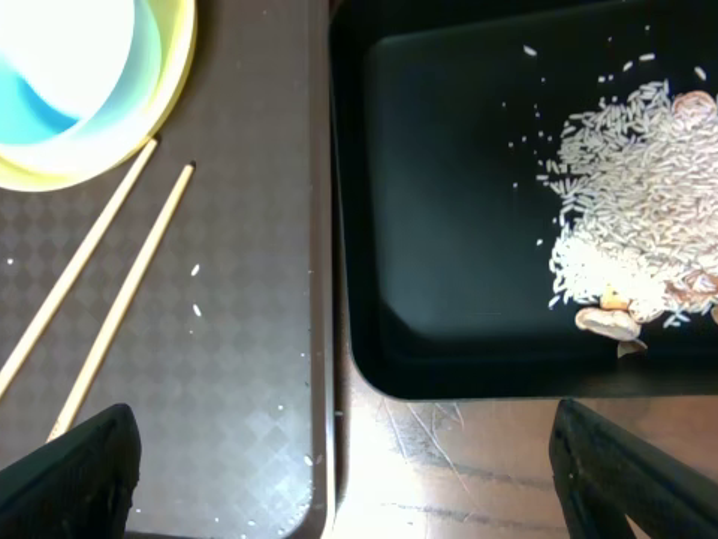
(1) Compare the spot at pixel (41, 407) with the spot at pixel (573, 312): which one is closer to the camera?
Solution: the spot at pixel (573, 312)
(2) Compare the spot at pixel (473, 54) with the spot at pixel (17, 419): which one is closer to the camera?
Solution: the spot at pixel (473, 54)
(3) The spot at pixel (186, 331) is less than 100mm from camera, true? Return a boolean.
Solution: false
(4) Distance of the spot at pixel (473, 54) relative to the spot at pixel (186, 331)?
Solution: 212mm
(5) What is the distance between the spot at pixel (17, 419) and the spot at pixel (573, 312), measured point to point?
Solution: 326mm
